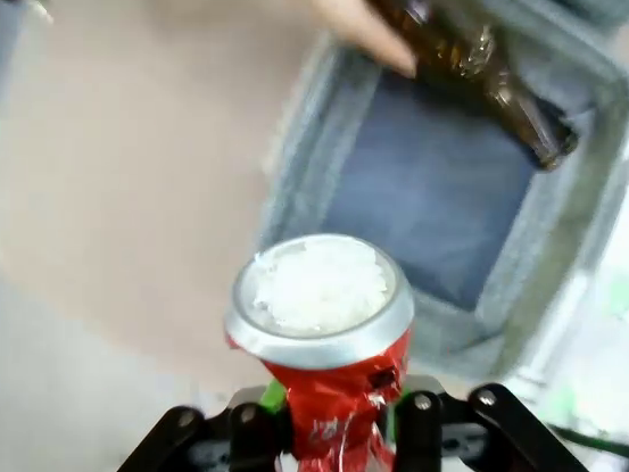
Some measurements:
Question: checking depth order, the spot at pixel (0, 164) or the red crushed can seen at (322, 350) nearer the camera?
Answer: Pretty sure it's the red crushed can seen at (322, 350).

Question: The spot at pixel (341, 303) is how far from the camera? No need to be exact.
Answer: About 4 inches.

Question: In this picture, how far from the camera is the spot at pixel (224, 203)? No need to be exact.
Answer: About 15 inches from the camera.

